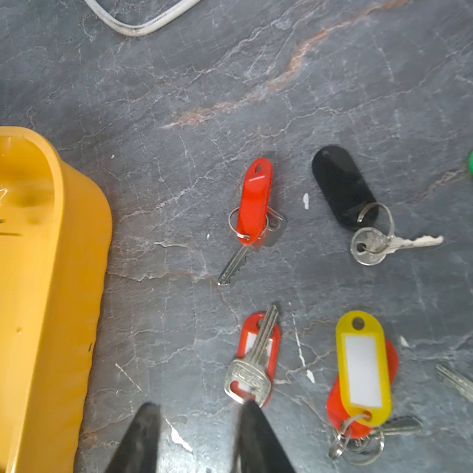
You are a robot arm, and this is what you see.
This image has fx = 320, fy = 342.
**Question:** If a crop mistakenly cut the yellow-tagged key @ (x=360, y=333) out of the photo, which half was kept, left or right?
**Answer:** Left

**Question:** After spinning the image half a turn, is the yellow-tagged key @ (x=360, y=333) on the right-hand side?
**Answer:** No

